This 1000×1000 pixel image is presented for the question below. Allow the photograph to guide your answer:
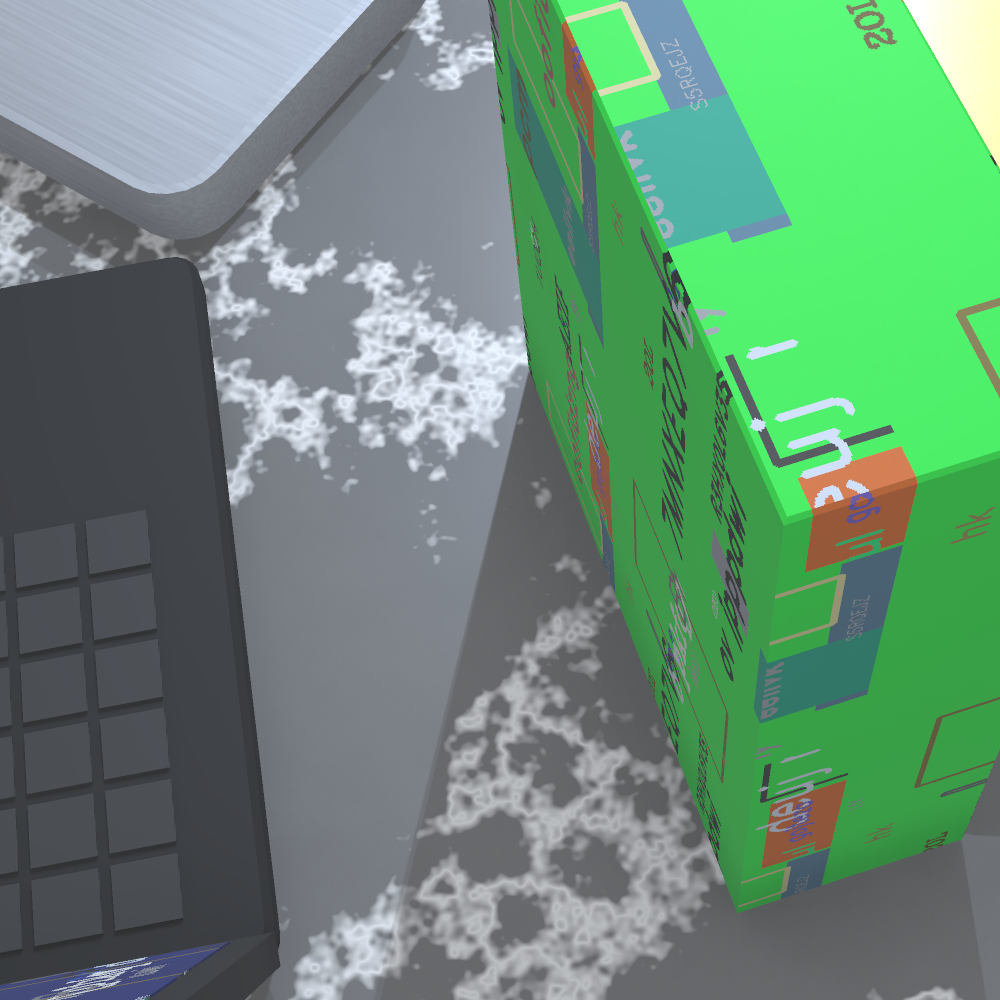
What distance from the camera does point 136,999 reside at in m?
0.332

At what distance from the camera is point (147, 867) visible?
0.448m

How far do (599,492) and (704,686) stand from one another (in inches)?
3.16

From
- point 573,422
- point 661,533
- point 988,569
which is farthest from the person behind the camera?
point 573,422

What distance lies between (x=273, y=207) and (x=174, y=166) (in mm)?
34

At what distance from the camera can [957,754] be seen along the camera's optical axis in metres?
0.394

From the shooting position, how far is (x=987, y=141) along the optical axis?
413 millimetres

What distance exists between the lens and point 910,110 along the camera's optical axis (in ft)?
1.026

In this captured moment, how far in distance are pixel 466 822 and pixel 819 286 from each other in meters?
0.207

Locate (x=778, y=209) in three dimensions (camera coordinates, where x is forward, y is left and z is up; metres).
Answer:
(0.305, -0.045, 0.047)

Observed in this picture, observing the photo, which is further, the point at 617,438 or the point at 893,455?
the point at 617,438

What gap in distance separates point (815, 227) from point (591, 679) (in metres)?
0.198

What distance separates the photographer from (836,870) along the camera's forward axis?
1.443 feet

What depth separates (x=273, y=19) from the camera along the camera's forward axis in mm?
591

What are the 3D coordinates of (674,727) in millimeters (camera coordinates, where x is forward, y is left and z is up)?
(454, -42, -55)

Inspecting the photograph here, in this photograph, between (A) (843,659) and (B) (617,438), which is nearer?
(A) (843,659)

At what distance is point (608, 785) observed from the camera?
46.4 centimetres

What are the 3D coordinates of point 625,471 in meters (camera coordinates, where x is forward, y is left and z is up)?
(0.410, -0.027, 0.006)

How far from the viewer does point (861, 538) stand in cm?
29.0

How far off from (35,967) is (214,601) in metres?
0.100

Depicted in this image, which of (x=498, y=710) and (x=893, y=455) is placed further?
(x=498, y=710)

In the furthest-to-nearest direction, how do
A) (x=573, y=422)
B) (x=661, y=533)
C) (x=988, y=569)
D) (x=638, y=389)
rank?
1. (x=573, y=422)
2. (x=661, y=533)
3. (x=638, y=389)
4. (x=988, y=569)

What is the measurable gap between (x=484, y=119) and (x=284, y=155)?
0.061 meters
